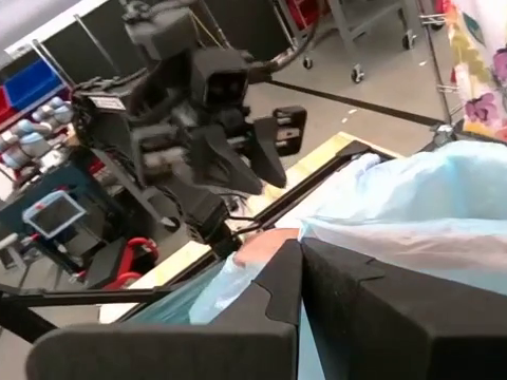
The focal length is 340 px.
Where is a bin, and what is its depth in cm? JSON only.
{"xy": [36, 80], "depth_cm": 335.1}
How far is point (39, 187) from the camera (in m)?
2.25
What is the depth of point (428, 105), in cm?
228.8
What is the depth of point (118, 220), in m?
2.67
